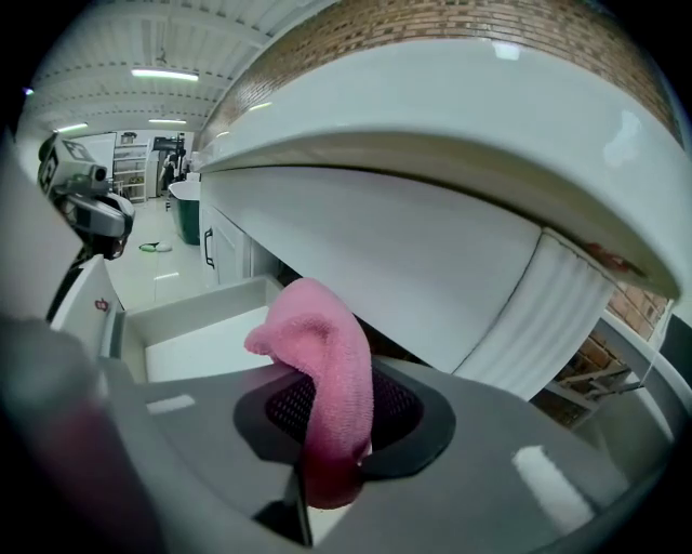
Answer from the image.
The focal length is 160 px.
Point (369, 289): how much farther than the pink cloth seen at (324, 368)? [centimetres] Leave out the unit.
3.2
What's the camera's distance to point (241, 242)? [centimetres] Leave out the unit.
23.5
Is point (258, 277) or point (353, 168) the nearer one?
point (353, 168)
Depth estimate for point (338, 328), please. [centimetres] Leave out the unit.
7.5
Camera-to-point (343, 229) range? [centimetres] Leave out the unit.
10.5
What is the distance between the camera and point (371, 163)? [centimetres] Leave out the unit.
7.9
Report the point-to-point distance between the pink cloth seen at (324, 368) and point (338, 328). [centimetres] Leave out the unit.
2.0
